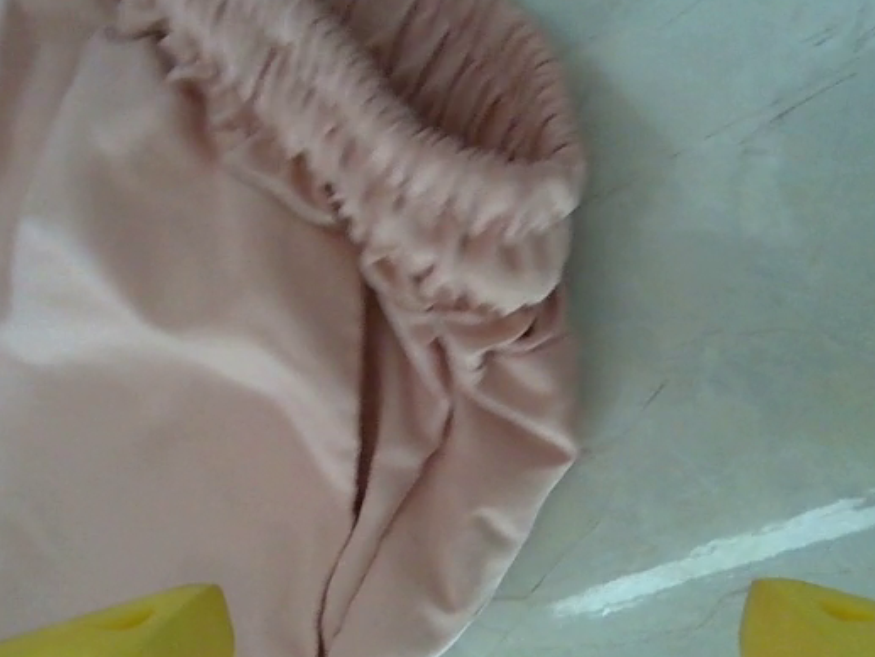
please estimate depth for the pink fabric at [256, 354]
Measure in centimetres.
13.5 cm.
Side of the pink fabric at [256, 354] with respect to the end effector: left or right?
Left.
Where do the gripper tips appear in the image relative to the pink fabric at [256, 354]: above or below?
Below.
